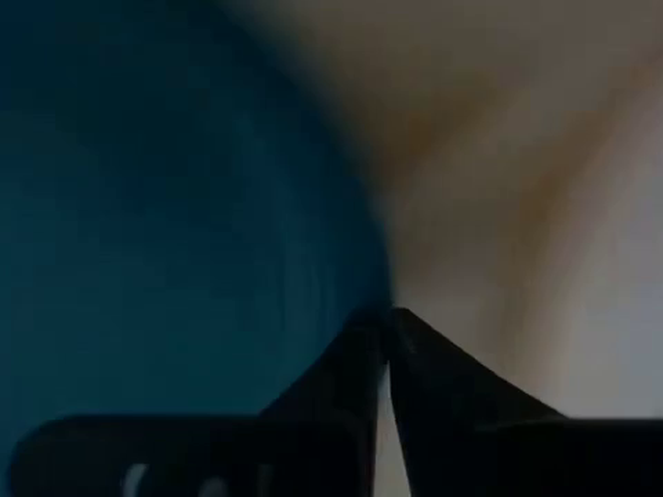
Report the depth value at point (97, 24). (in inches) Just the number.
4.2
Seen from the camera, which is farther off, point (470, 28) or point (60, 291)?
point (60, 291)
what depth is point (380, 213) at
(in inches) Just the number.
5.0
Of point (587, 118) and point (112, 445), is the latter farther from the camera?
no
